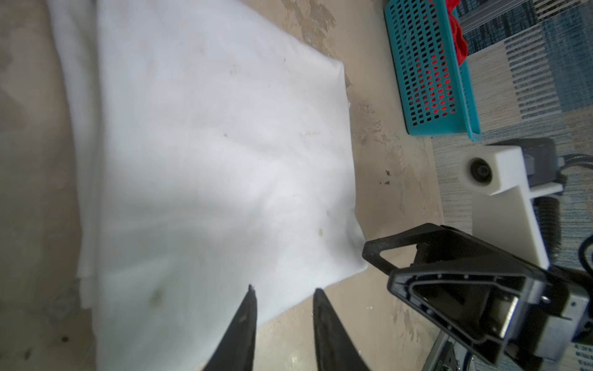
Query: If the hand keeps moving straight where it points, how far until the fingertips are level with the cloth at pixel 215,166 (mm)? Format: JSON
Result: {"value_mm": 52}
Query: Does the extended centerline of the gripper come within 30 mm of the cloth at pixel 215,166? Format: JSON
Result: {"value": false}
